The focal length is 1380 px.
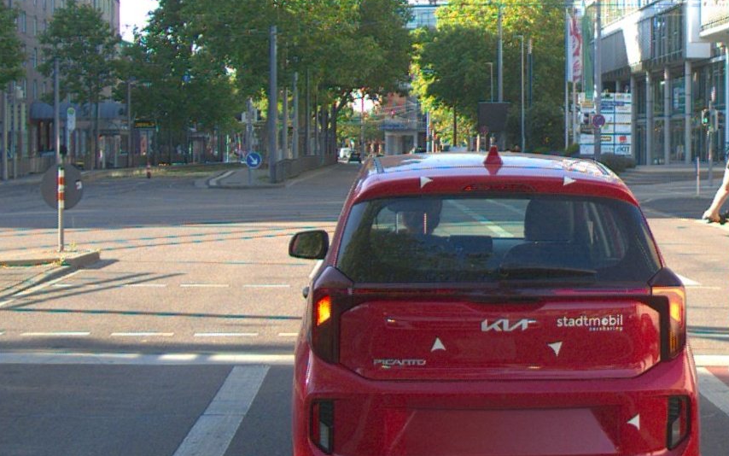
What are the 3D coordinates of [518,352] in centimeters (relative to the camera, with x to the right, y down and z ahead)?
(57, 44, 510)

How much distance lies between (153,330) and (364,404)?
6.84 m

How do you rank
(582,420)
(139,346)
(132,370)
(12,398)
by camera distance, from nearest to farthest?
(582,420) → (12,398) → (132,370) → (139,346)

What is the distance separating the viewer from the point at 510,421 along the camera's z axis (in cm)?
506

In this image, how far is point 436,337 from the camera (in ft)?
16.7

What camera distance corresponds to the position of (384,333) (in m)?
5.10

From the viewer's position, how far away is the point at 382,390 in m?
5.12

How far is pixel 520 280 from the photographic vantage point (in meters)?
5.12

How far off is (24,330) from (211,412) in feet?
14.0

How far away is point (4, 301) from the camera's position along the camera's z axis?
14.1 metres

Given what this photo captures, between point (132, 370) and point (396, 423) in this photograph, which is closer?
point (396, 423)

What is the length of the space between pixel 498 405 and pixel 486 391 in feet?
0.22

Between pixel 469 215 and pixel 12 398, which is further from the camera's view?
pixel 12 398

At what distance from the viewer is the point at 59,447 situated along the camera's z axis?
7.40 meters

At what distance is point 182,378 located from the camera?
9.36 metres

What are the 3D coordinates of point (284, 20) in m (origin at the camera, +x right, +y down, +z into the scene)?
(-3.67, -9.07, 63.74)

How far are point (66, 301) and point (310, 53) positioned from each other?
50.9m

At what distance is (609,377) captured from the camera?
16.8 feet

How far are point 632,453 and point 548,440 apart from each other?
312 mm

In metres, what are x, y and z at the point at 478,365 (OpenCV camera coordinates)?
(0.42, 0.48, 5.11)

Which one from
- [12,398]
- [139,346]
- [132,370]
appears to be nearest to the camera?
[12,398]

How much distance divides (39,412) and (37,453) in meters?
1.12
